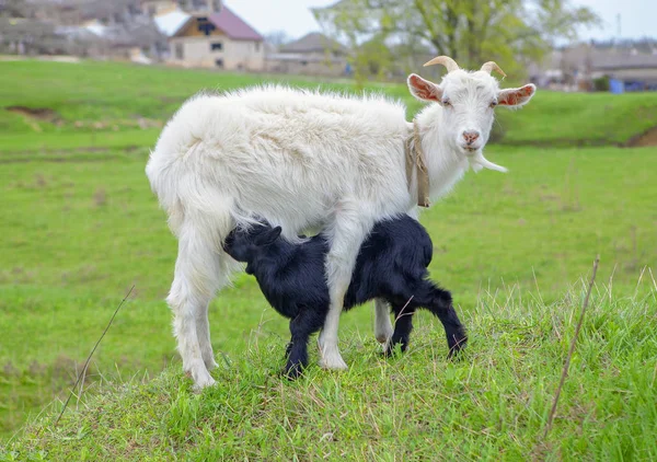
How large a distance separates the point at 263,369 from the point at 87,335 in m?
7.32

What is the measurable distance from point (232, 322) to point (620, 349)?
8395mm

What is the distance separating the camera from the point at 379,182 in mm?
5625

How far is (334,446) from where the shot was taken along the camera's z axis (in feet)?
14.6

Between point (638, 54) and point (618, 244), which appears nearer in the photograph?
point (618, 244)

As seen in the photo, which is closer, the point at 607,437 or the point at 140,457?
the point at 607,437

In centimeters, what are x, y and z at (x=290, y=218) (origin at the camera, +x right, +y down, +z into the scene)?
(-27, -9, 559)

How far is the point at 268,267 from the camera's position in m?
5.32

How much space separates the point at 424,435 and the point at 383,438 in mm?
226

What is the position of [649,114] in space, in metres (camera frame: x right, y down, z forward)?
(15.15, -5.50, 37.22)

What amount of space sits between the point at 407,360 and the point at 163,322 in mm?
7824

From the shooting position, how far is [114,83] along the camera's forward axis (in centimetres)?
4816

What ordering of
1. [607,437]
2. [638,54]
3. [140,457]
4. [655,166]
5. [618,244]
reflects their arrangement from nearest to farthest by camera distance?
[607,437]
[140,457]
[618,244]
[655,166]
[638,54]

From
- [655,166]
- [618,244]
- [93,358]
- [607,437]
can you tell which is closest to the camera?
[607,437]

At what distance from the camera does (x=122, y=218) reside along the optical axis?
21.4 meters

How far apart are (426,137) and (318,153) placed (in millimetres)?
900

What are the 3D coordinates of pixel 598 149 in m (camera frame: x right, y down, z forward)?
(11.20, -3.38, 32.75)

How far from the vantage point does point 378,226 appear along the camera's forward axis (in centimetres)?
554

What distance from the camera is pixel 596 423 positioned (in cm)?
405

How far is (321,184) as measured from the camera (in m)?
5.56

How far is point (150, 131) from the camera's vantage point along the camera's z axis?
37156 millimetres

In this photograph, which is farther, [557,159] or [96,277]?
[557,159]

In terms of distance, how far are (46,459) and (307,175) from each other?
253 centimetres
